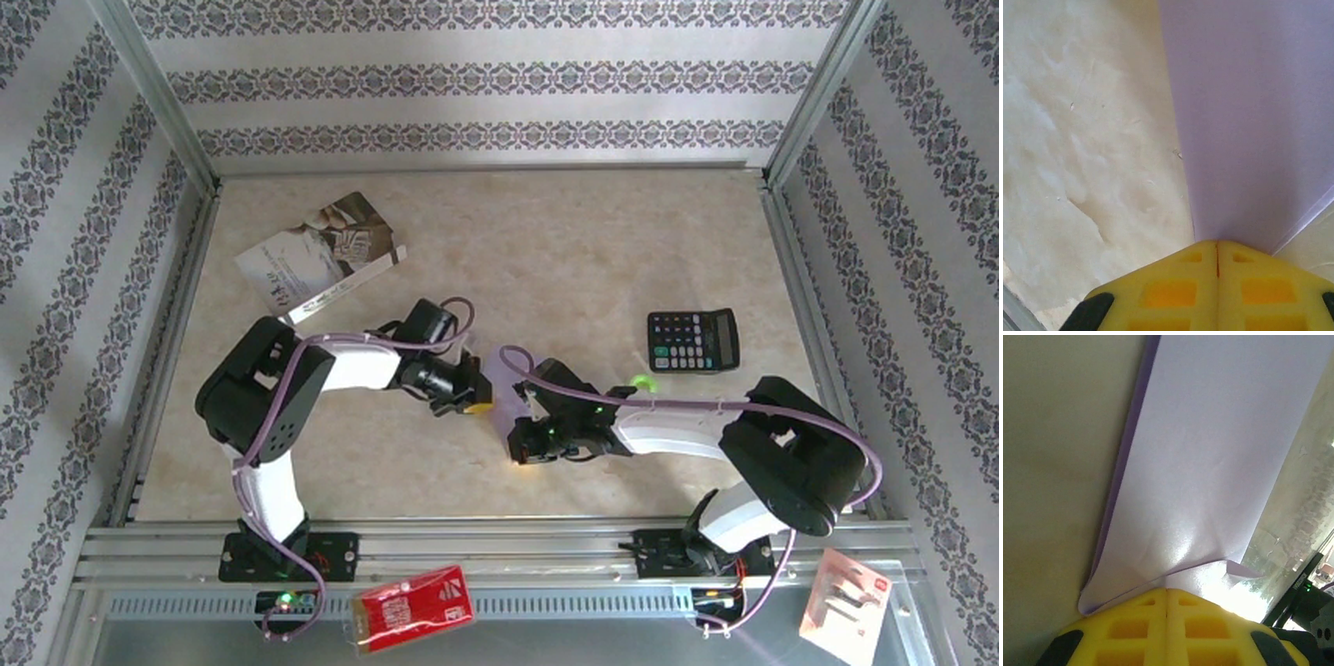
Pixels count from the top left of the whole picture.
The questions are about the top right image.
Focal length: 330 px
Cam view up-or-down from the tool axis for the sheet near column 1282, row 98 = up
the sheet near column 1282, row 98 lateral side vs the fingertips = right
